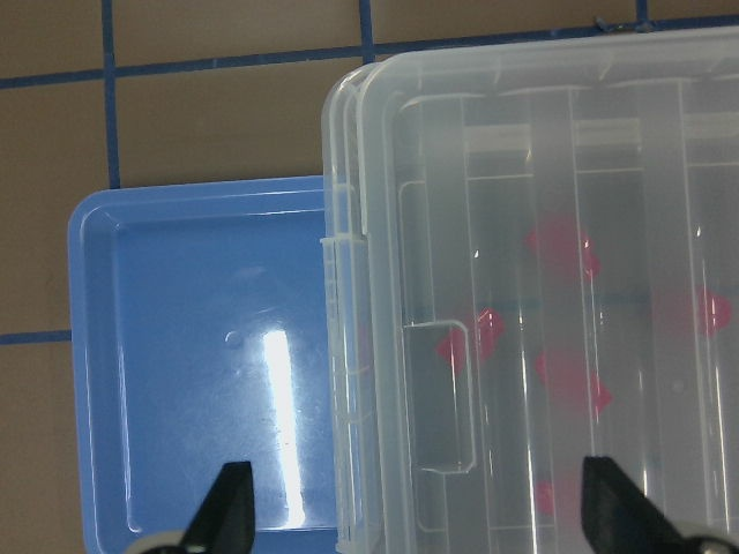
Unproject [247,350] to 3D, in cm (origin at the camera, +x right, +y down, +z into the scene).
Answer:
(-11.2, 6.4, 48.1)

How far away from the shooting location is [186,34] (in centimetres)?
49.1

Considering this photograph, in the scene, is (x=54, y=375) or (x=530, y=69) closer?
(x=530, y=69)

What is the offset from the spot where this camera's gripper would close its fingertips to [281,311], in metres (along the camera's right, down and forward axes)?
(-0.094, -0.029, 0.320)

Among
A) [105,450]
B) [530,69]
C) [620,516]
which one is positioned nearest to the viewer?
[620,516]

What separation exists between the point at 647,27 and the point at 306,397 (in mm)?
446

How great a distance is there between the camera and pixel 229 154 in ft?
1.596

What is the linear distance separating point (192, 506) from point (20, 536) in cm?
16.6

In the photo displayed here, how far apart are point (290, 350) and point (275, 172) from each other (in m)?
0.161

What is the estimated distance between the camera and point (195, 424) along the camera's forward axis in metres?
0.482

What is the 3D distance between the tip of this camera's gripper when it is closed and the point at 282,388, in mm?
335

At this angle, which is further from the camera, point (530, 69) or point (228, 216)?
point (228, 216)

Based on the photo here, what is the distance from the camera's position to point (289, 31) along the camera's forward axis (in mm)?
487

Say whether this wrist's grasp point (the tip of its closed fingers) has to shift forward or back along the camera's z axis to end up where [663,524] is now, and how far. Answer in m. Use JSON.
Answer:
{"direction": "back", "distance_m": 0.050}

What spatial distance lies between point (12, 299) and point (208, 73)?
0.277 meters

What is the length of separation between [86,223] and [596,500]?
1.506ft

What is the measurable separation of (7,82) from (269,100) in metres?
0.250

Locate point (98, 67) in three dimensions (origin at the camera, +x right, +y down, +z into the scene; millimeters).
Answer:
(-253, -196, 494)

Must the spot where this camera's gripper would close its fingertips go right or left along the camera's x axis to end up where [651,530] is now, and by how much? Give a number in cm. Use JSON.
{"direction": "right", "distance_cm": 4.5}

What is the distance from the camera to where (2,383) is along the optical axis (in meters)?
0.492

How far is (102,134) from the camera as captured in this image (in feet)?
1.616

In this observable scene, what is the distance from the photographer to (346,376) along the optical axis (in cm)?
30.4

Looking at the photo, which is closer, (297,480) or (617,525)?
(617,525)

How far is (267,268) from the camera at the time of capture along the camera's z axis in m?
0.481

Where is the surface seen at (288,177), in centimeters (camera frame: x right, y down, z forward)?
(-7.6, -9.2, 48.4)

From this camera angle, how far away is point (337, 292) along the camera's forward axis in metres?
0.307

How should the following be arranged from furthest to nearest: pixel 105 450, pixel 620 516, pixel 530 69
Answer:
pixel 105 450 → pixel 530 69 → pixel 620 516
